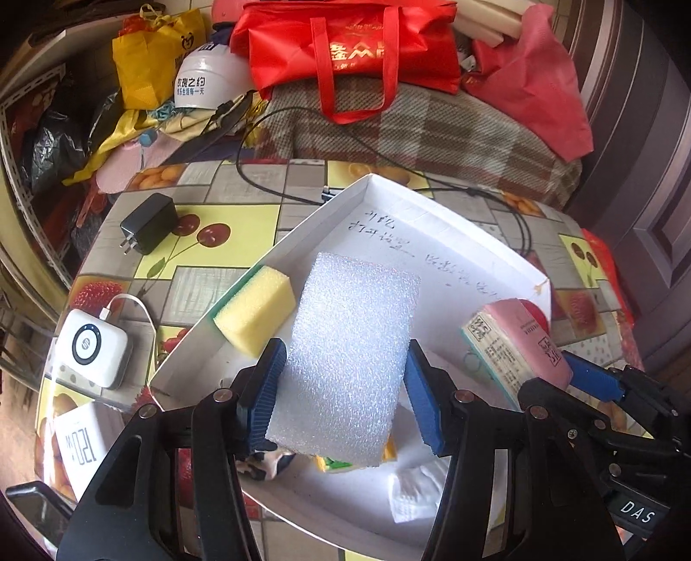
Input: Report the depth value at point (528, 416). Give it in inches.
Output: 2.4
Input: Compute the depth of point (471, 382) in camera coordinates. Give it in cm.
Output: 20.1
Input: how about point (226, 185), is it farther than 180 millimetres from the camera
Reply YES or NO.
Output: YES
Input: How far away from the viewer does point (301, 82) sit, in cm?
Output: 35.1
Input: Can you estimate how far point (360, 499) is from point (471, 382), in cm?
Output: 13.3
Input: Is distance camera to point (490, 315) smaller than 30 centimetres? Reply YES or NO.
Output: YES
